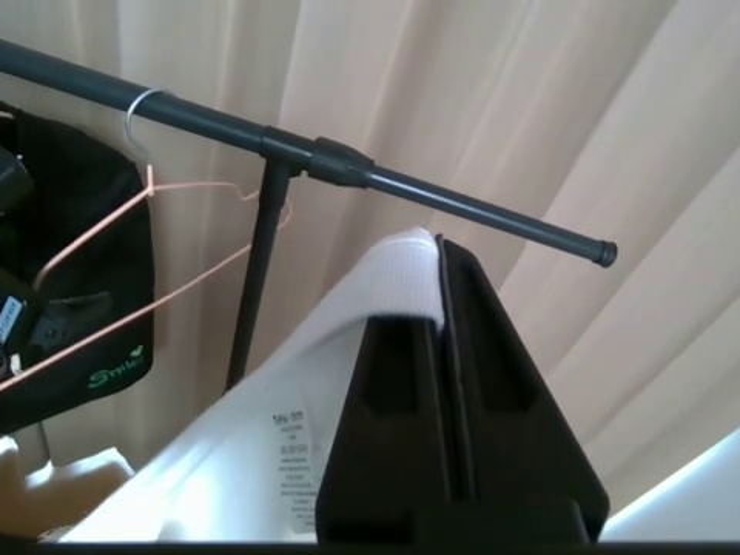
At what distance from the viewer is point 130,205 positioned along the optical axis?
0.624 m

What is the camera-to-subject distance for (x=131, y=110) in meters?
0.394

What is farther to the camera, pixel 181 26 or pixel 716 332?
pixel 716 332

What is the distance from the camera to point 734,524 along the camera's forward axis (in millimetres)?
946

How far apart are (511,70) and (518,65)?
10mm

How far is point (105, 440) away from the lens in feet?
4.158

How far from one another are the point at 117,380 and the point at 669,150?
35.15 inches

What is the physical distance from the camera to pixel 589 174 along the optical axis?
2.240 feet

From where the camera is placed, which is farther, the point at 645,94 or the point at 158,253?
the point at 158,253

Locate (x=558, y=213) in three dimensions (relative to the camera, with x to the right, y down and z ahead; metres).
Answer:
(0.278, -0.094, 0.724)

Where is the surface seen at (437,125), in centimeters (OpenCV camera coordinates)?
(9.1, -20.4, 67.2)

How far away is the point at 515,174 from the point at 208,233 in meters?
0.484

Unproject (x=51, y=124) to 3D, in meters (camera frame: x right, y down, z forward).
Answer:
(-0.331, -0.160, 0.536)

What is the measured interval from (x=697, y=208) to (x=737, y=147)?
9.7 centimetres

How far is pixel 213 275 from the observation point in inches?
34.56

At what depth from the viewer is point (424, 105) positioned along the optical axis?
0.666 m

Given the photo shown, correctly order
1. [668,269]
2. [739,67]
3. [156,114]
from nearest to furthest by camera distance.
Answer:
[156,114] → [739,67] → [668,269]

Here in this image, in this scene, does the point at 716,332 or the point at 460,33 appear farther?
the point at 716,332

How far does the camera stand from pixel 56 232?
581 mm

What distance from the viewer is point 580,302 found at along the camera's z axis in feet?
2.733

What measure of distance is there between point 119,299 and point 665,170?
0.776 metres

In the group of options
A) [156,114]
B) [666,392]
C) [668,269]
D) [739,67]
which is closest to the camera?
[156,114]

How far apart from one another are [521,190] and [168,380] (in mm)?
808
